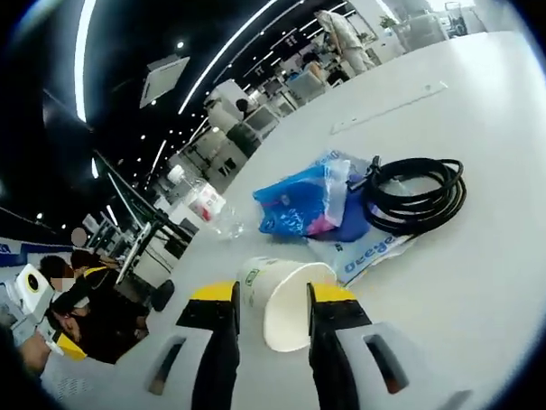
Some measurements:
distance from the blue packet @ [310, 202] to the cup @ [287, 299] is roughly 12.4 cm
Between the blue packet @ [310, 202] and the surface at [255, 162], the one lying at greater depth is the surface at [255, 162].
The white printed bag @ [363, 254] and the surface at [150, 270] sit about 197.2 cm from each other.
From the lens, the surface at [386, 129] is about 26.3 cm away.
Subtracting the depth of the cup @ [287, 299] from that of the white printed bag @ [363, 254] gives 2.8 cm.
Relative to the camera, the surface at [429, 274] sits at a depth of 9.9 cm.
